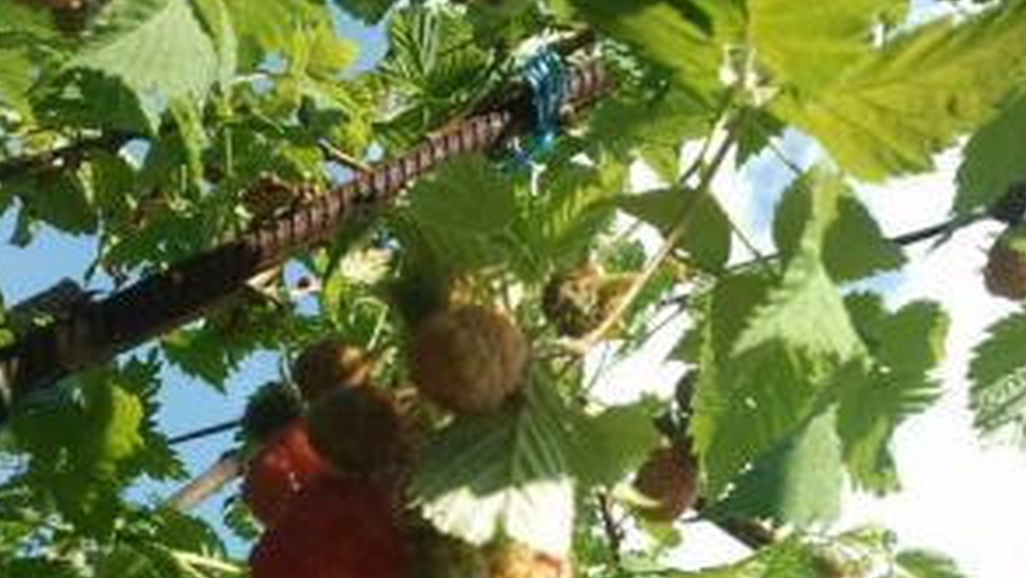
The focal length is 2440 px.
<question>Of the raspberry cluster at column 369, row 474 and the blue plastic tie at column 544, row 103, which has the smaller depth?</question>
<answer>The raspberry cluster.</answer>
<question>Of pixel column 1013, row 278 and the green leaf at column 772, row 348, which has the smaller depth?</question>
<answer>The green leaf at column 772, row 348.</answer>
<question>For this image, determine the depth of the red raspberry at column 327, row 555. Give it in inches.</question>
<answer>14.9in.</answer>
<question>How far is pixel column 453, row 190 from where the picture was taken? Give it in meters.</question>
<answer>0.388m.</answer>
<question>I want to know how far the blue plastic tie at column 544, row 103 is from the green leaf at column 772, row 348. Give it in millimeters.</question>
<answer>274mm.</answer>
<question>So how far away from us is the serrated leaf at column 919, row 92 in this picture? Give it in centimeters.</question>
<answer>34.5cm.</answer>
